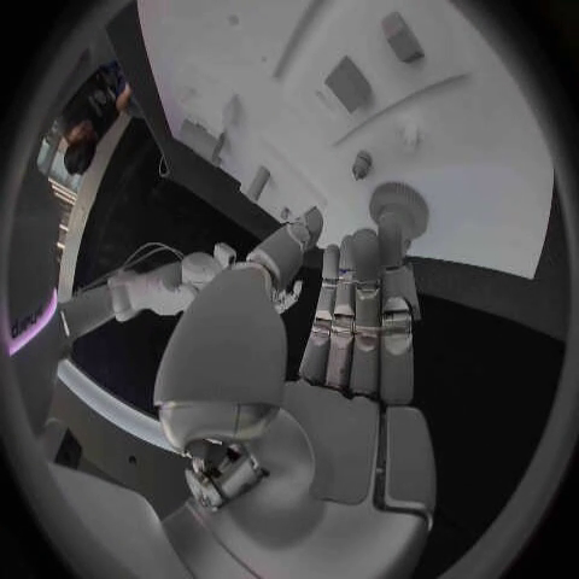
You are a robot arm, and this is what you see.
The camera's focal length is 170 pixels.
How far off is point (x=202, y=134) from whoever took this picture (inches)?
6.3
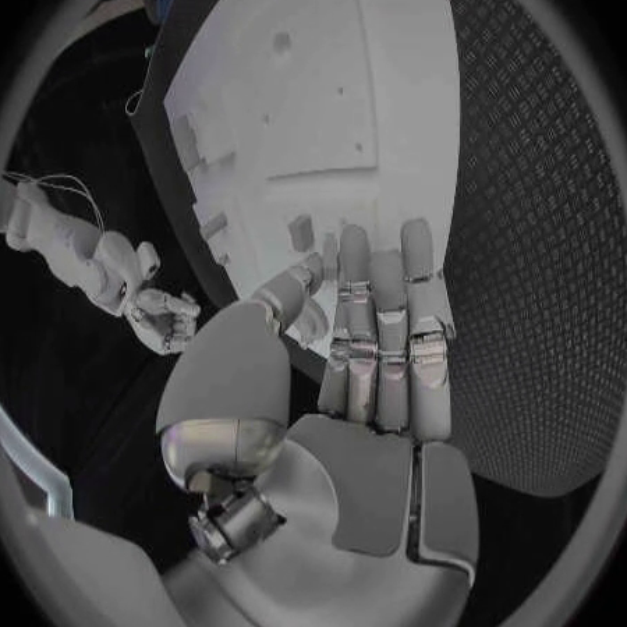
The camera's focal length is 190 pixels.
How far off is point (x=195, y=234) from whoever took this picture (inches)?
16.1
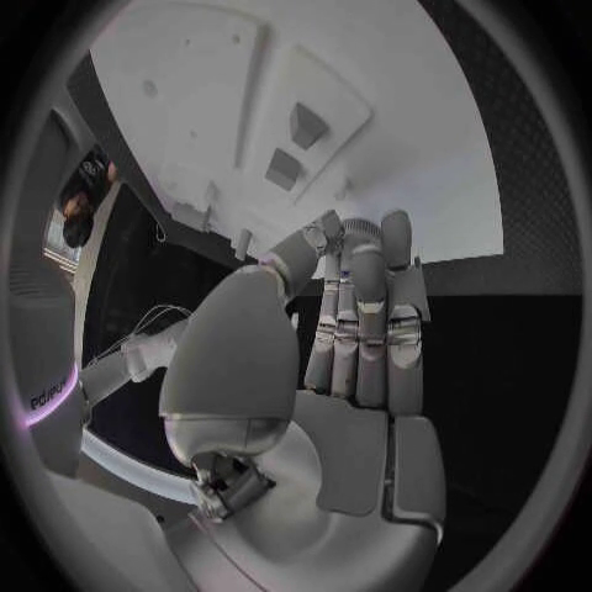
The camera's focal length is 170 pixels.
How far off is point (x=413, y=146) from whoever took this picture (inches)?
3.0
